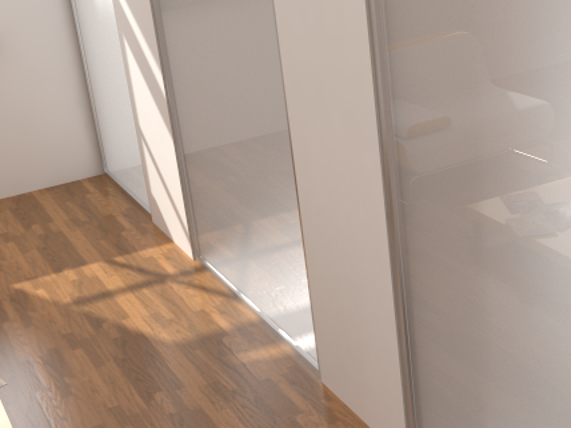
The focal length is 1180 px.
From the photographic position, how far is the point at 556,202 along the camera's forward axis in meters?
2.74

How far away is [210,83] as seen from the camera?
4.96 metres

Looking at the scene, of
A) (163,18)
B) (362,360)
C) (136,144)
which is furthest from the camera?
(136,144)

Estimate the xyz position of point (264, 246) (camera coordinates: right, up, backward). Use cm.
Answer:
(-8, -13, -481)

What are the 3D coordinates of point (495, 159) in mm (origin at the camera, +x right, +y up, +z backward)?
(515, 132, -2948)

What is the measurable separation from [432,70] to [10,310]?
3.07 m

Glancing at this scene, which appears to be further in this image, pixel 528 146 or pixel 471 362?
pixel 471 362

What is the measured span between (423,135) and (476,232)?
33 cm

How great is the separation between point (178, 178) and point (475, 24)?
303 centimetres

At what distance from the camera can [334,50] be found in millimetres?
3653

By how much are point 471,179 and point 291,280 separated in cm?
163

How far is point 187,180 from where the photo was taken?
18.6 feet

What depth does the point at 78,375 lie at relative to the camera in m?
4.82

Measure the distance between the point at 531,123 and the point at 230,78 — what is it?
2118mm

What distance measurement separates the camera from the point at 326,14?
3.64 meters

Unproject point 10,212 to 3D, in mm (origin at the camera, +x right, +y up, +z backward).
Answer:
(-1630, 8, -6968)

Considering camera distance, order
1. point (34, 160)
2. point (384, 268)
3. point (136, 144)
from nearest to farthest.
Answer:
point (384, 268) → point (136, 144) → point (34, 160)

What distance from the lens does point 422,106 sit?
3243 millimetres

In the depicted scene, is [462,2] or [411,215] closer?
[462,2]

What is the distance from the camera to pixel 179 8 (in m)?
5.11

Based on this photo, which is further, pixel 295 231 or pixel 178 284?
pixel 178 284

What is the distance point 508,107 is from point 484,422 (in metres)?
0.98

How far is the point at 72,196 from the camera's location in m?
7.10
